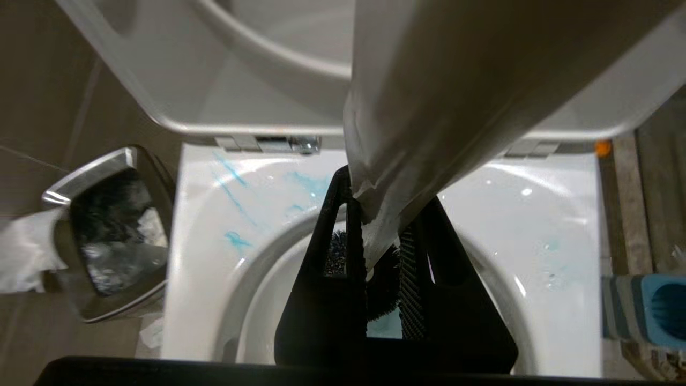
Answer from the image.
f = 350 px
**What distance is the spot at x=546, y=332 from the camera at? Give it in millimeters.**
288

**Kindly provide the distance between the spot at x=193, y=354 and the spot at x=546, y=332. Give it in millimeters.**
306

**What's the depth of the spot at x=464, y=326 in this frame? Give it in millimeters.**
71

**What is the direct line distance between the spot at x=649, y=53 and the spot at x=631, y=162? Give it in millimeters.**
609

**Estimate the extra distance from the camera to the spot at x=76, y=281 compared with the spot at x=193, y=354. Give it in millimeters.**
151

